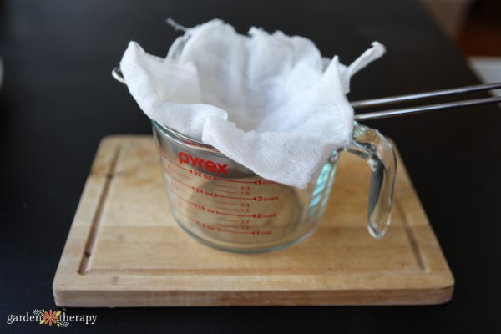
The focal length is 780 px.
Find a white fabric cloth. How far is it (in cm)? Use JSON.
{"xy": [250, 97], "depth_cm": 71.0}
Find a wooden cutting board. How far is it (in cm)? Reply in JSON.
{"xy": [200, 273], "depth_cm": 65.0}
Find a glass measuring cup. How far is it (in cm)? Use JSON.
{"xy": [260, 199], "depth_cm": 63.9}
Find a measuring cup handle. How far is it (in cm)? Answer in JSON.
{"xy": [378, 175], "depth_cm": 63.1}
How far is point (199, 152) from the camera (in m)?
0.607
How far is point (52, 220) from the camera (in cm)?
71.0
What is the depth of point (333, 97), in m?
0.614
